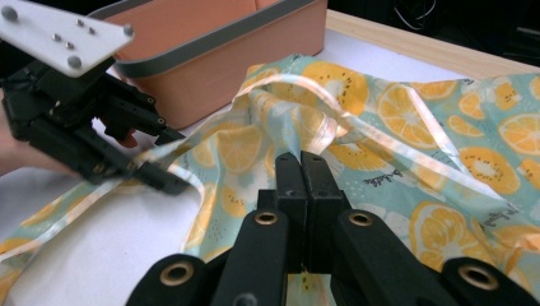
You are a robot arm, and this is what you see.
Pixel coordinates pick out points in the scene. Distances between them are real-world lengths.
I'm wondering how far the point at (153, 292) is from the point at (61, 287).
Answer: about 0.22 m
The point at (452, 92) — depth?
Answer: about 0.27 m
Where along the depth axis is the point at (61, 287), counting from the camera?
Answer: about 0.21 m
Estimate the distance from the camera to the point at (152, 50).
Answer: about 0.38 m
